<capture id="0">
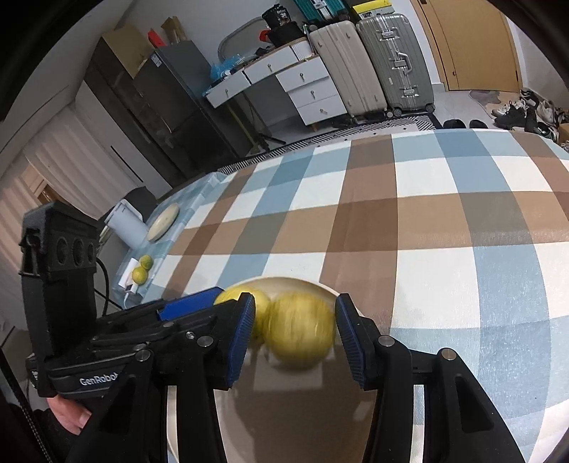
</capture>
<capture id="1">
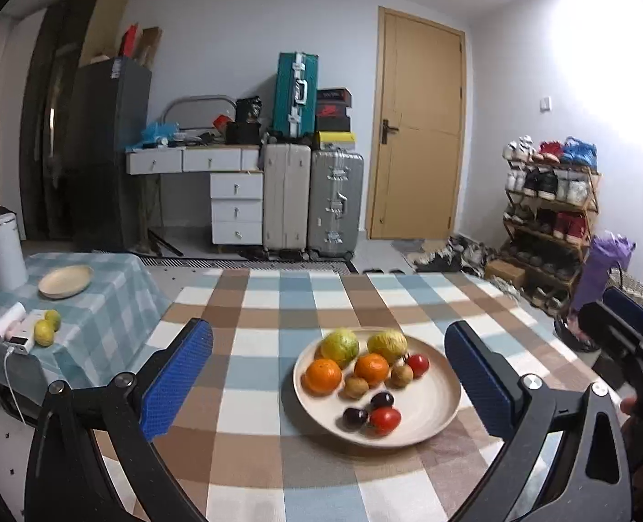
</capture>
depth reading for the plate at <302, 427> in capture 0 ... 11.3 centimeters.
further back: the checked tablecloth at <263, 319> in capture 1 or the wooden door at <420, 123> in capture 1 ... The wooden door.
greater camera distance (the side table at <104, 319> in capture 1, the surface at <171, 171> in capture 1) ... The surface at <171, 171> in capture 1.
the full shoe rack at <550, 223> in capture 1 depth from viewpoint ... 141.7 centimeters.
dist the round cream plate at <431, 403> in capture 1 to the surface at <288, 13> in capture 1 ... 307.1 centimeters.
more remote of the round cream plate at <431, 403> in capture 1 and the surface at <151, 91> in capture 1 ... The surface at <151, 91> in capture 1.
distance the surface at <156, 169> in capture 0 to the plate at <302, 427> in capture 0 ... 368.1 centimeters.
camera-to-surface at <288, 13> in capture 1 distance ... 190.5 centimeters.
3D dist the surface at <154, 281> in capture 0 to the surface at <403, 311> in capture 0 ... 41.6 centimeters.
